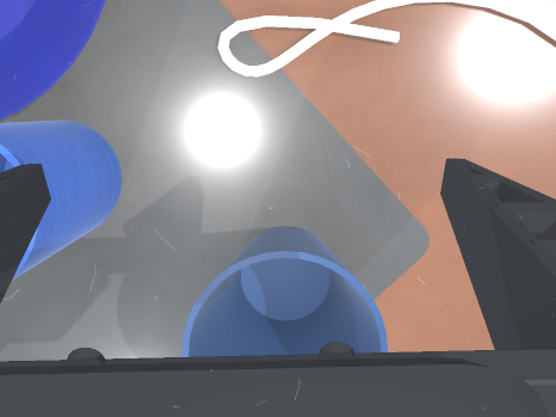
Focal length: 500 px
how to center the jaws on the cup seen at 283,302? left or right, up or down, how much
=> right by 0.8 cm, then down by 16.5 cm
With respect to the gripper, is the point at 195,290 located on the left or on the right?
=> left
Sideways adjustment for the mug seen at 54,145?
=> left by 10.2 cm
